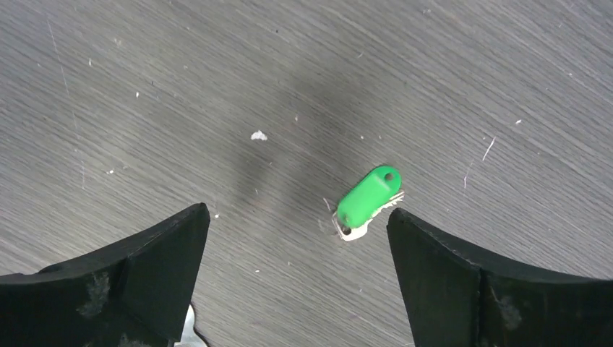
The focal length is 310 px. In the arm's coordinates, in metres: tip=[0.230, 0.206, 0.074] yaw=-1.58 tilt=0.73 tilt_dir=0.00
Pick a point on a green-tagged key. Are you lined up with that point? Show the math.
Green-tagged key: pixel (375, 194)
Spot straight below the gripper: (298, 189)
Gap right in the picture ≈ 0.052 m
Gap up in the picture ≈ -0.004 m
Picture right, in the arm's axes = (cos(yaw), sin(yaw)) = (cos(-1.58), sin(-1.58)) = (-0.009, -1.000)
Picture up, in the arm's axes = (-sin(yaw), cos(yaw)) = (1.000, -0.009)
Move = gap right · picture right + gap up · picture up = 0.052 · (-0.009, -1.000) + (-0.004) · (1.000, -0.009) = (-0.004, -0.052) m
Target = tip + move = (0.230, 0.206) + (-0.004, -0.052) = (0.226, 0.154) m
Length of the move = √((-0.004)² + (-0.052)²) = 0.052 m
Lined up (within 0.02 m)? 0.052 ≥ 0.02, so no
